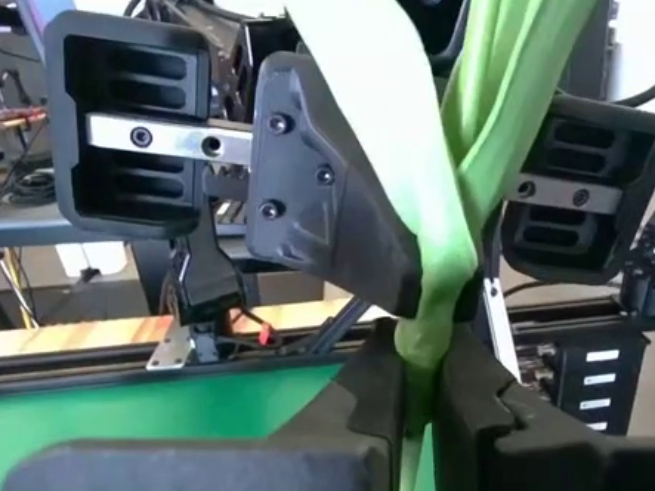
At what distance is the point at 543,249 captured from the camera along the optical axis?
17.1 centimetres

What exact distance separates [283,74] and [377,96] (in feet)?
0.161

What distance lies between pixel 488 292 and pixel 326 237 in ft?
1.703

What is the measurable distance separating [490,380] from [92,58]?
130 millimetres

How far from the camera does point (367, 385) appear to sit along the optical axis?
7.1cm

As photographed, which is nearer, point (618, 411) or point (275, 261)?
point (275, 261)

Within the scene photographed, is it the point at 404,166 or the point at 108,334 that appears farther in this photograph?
the point at 108,334

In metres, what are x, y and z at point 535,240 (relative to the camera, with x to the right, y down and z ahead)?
(0.077, -0.002, 0.171)

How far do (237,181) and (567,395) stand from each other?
2.194 feet

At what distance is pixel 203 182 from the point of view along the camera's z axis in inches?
6.03

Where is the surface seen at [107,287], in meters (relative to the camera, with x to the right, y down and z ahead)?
(-1.335, 0.258, 3.008)

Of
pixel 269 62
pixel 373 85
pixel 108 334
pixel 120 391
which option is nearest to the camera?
pixel 373 85

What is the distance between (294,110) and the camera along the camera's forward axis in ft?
0.403

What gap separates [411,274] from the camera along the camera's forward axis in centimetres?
8.3

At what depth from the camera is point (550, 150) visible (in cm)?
15.3

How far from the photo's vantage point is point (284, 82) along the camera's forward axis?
0.121 m

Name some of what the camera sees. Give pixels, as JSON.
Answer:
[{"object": "long leaves", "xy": [509, 74]}]

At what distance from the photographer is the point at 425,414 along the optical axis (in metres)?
0.090
